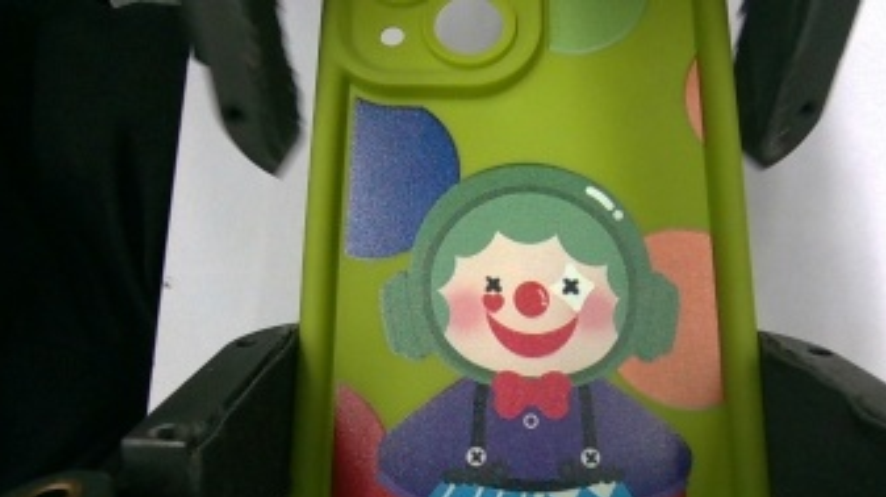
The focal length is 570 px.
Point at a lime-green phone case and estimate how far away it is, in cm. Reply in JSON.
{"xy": [529, 493], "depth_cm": 7.8}
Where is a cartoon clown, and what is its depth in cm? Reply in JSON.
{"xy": [532, 453], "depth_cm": 7.9}
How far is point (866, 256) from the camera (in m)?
0.192
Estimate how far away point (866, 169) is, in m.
0.199
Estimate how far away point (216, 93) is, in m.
0.098
